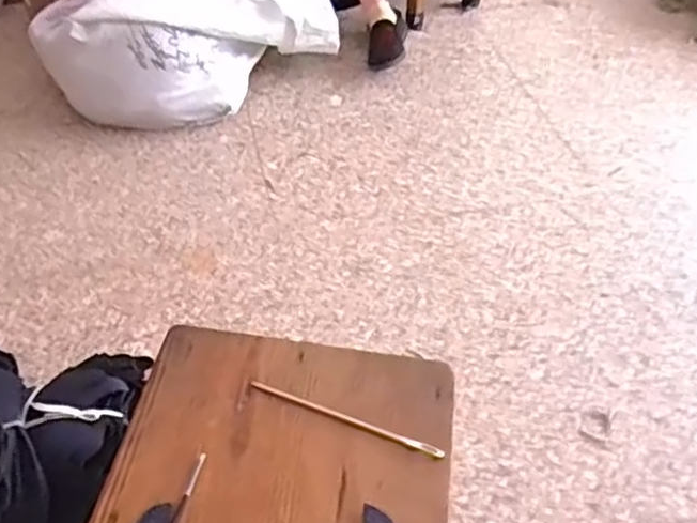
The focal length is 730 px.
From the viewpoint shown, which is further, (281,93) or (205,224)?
(281,93)

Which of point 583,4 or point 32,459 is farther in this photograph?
point 583,4

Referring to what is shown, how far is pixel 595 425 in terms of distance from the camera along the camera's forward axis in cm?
100.7

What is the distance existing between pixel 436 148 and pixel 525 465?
0.675 m

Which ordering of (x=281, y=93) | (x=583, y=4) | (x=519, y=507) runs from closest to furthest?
(x=519, y=507)
(x=281, y=93)
(x=583, y=4)

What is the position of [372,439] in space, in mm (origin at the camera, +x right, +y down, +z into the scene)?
(17, 126, 517)

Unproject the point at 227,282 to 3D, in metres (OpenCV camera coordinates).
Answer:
(-0.196, 0.035, 1.164)

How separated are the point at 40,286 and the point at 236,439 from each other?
2.485 feet

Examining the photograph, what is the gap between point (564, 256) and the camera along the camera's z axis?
48.50 inches

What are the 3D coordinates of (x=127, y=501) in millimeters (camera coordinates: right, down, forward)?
(-147, 159, 475)

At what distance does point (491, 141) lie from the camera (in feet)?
4.757

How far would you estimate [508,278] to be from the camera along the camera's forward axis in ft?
3.923

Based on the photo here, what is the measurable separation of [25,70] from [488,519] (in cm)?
126.8

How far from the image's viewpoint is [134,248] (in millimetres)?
1202

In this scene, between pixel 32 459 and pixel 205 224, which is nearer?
pixel 32 459

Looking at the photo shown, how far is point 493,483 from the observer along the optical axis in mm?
940

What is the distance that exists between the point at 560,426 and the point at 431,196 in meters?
0.489

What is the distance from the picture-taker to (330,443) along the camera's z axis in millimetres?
515

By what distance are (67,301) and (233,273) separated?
0.264 meters

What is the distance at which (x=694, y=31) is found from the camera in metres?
1.808

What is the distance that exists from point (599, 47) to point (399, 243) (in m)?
0.817

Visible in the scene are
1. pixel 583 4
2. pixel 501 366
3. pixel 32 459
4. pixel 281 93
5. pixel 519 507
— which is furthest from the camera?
pixel 583 4

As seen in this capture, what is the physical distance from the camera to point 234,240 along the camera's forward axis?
1231 millimetres
